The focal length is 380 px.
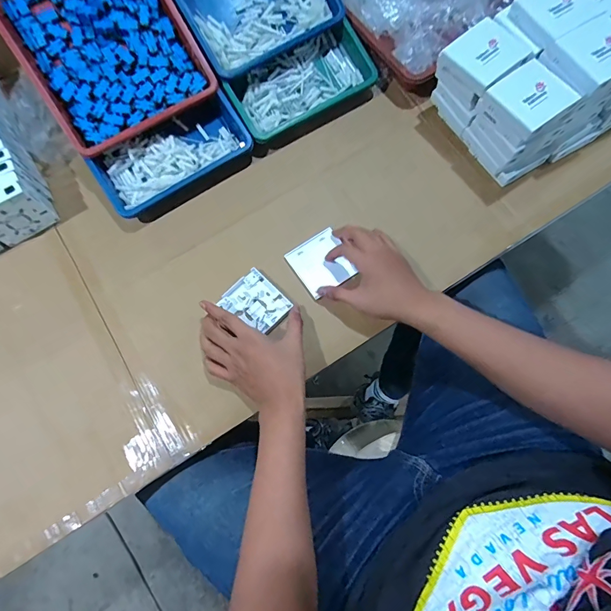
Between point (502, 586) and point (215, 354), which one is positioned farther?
point (215, 354)

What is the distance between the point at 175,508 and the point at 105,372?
21.5cm

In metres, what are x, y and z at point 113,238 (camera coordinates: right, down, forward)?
(-0.300, -0.105, 0.590)

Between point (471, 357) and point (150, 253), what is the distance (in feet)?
1.590

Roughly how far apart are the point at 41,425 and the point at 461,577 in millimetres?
554

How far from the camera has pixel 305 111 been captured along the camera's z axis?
0.622 m

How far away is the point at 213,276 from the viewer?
2.007 ft

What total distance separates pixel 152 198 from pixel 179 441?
14.46 inches

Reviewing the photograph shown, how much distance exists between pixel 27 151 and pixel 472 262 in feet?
2.419

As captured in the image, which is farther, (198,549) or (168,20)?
(168,20)

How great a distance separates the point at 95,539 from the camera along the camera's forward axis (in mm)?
1123

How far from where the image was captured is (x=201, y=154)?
1.961 feet

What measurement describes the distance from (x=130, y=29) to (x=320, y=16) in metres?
0.292

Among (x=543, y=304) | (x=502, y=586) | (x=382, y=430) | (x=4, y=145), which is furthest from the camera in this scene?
(x=543, y=304)

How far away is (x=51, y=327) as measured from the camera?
0.566m

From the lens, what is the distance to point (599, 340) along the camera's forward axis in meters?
1.229

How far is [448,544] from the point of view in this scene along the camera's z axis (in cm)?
31.1

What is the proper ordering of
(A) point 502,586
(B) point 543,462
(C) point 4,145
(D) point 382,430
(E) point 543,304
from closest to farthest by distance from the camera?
(A) point 502,586 < (B) point 543,462 < (C) point 4,145 < (D) point 382,430 < (E) point 543,304

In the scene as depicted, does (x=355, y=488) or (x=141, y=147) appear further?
(x=141, y=147)

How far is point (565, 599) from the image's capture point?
0.809 ft

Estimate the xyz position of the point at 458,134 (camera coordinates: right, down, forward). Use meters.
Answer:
(0.246, -0.276, 0.609)

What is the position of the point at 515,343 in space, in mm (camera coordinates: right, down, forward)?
(239, 44, 429)

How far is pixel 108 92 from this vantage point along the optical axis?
56.8 cm
